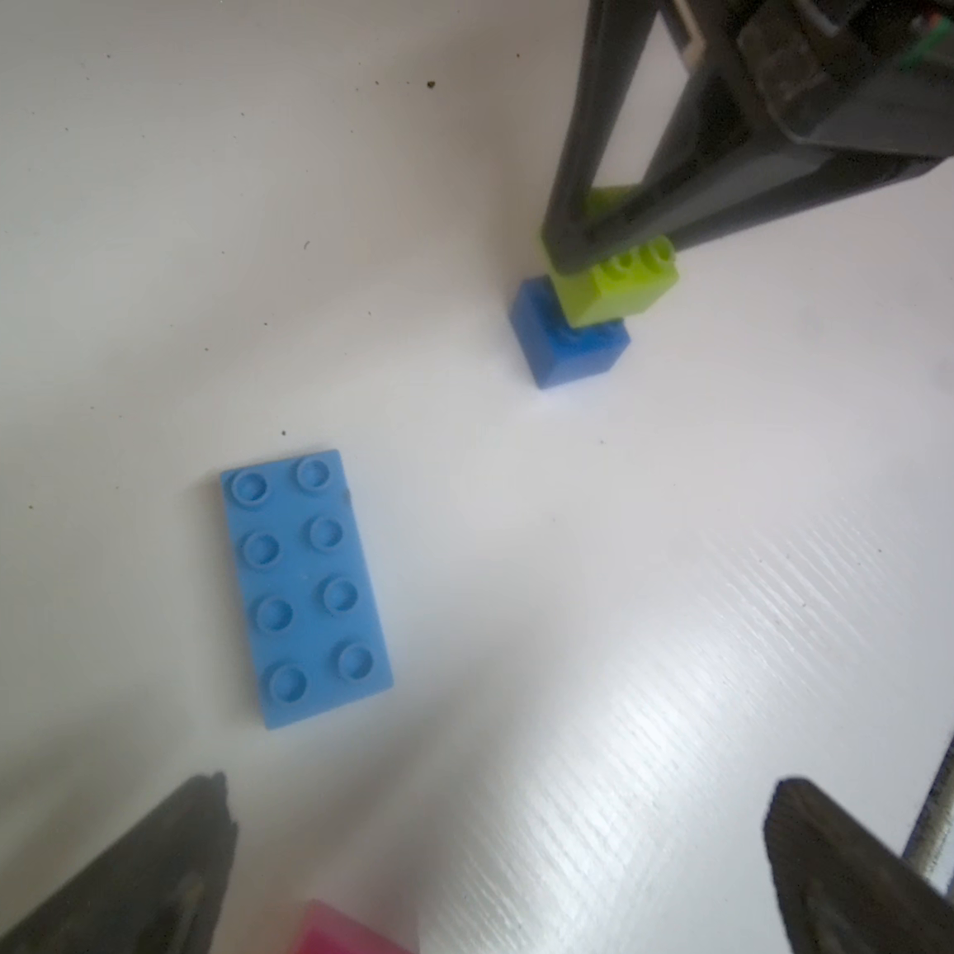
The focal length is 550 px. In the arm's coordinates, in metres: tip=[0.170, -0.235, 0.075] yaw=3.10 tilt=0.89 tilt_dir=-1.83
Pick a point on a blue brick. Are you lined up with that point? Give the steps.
Blue brick: pixel (318, 651)
Going straight down, the gripper lands at: (440, 779)
Error right in the image: about -0.035 m
Error up in the image: about 0.029 m
Image right, in the arm's axes = (cos(yaw), sin(yaw)) = (cos(3.10), sin(3.10)) = (-0.999, 0.042)
Image up, in the arm's axes = (-sin(yaw), cos(yaw)) = (-0.042, -0.999)
Move = error right * image right + error up * image up = -0.035 * (-0.999, 0.042) + 0.029 * (-0.042, -0.999) = (0.034, -0.030) m
Goal = tip + move = (0.170, -0.235) + (0.034, -0.030) = (0.204, -0.265) m
Distance to move = sqrt(0.034^2 + (-0.030)^2) = 0.045 m
Lined up (within 0.02 m)? 0.045 >= 0.02, so no
